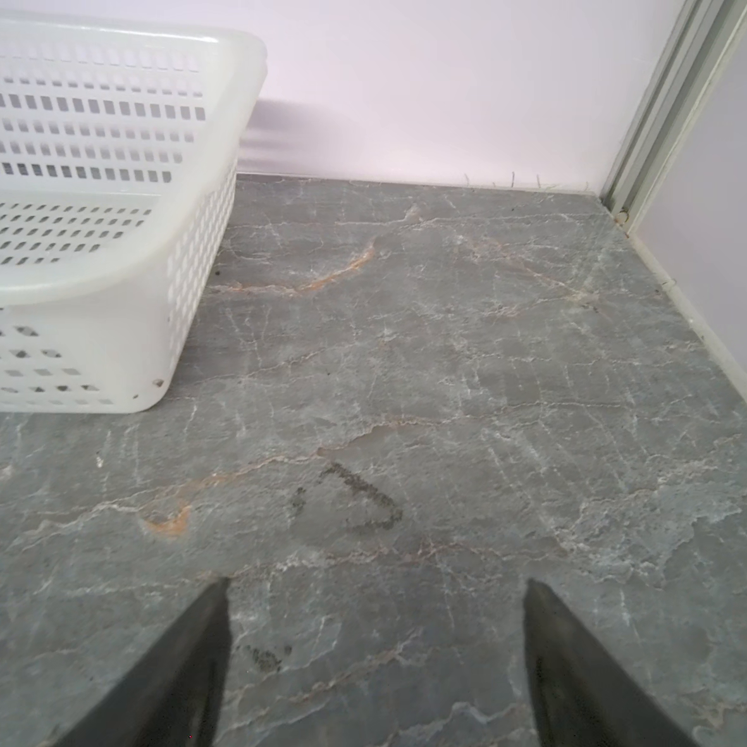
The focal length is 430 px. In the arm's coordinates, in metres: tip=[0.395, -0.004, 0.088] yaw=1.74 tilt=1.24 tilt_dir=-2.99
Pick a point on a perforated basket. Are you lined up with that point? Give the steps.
Perforated basket: at (25, 276)
Going straight down, the gripper lands at: (361, 681)
Offset right in the image: about -0.097 m
Offset up in the image: about 0.069 m
Image right, in the arm's axes = (cos(yaw), sin(yaw)) = (cos(1.74), sin(1.74)) = (-0.168, 0.986)
Image up, in the arm's axes = (-sin(yaw), cos(yaw)) = (-0.986, -0.168)
Move = offset right * image right + offset up * image up = -0.097 * (-0.168, 0.986) + 0.069 * (-0.986, -0.168) = (-0.052, -0.107) m
Target = tip + move = (0.395, -0.004) + (-0.052, -0.107) = (0.343, -0.111) m
Distance to move = sqrt((-0.052)^2 + (-0.107)^2) = 0.119 m
Lined up (within 0.02 m)? 0.119 >= 0.02, so no
